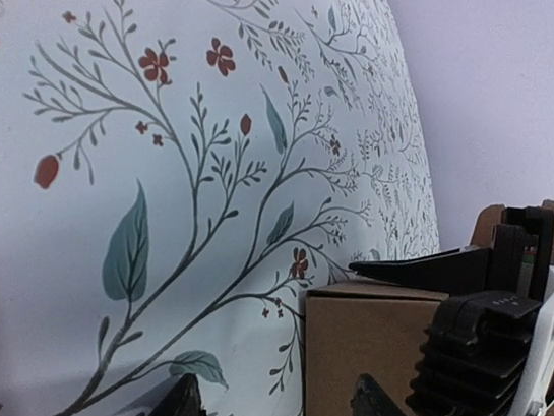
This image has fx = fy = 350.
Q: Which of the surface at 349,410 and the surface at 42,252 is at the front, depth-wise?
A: surface at 42,252
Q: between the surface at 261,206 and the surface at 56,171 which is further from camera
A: surface at 261,206
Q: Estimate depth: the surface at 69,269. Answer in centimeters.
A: 7.0
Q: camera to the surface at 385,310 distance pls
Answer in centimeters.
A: 12.9
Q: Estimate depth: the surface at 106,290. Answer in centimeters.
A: 7.8
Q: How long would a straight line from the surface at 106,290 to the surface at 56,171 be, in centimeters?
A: 3.2
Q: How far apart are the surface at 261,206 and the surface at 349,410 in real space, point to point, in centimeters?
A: 9.7
